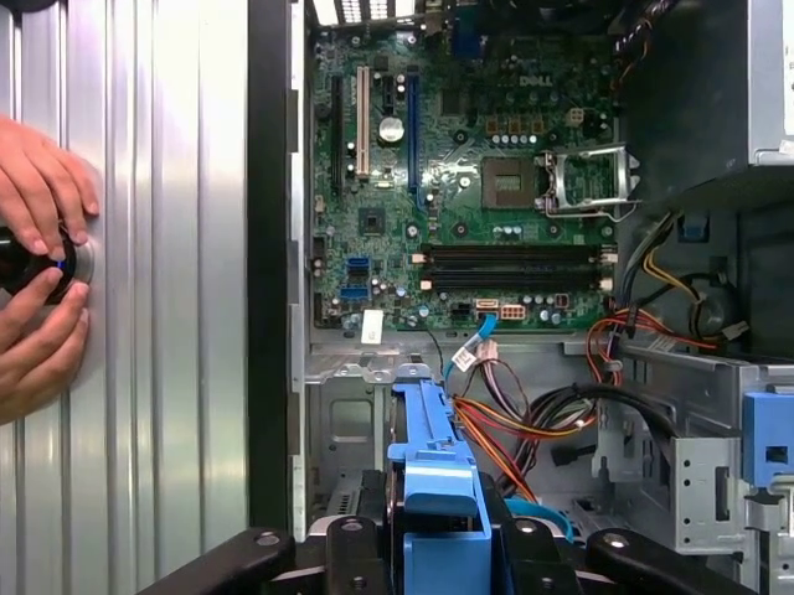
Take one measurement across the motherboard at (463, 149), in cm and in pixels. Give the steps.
Real size: about 22.7 cm
Opposite edges: (460, 329), (465, 49)
Size in the image = sqrt((465 - 460)^2 + (329 - 49)^2) = 280 px
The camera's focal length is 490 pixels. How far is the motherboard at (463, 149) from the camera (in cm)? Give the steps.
Distance from the camera = focal length * real size / size in the image = 490 * 22.7 / 280 = 39.7 cm
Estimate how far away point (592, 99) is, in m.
0.395
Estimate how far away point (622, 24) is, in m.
0.351
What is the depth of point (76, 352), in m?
0.398
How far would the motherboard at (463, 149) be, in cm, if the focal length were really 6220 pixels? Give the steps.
Distance from the camera = focal length * real size / size in the image = 6220 * 22.7 / 280 = 504.3 cm
